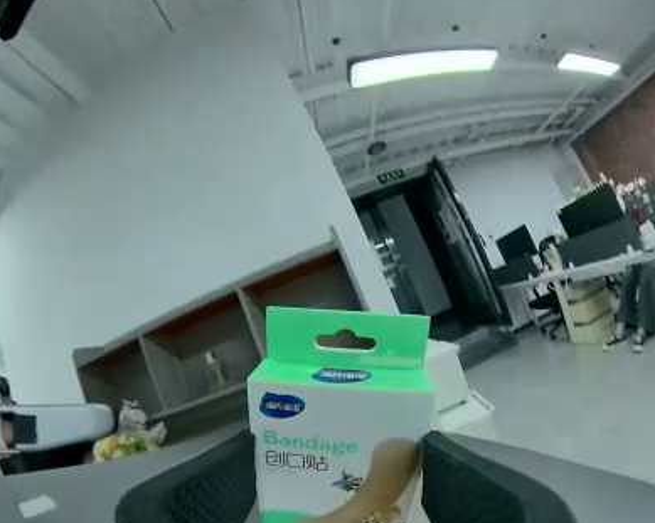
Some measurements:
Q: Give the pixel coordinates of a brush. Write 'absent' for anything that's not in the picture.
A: absent
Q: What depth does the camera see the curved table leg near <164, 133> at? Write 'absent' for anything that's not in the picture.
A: absent
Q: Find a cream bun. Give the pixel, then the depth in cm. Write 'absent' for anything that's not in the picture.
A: absent
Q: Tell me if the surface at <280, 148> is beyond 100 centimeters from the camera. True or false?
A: False.
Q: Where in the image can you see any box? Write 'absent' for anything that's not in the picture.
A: <337, 451>
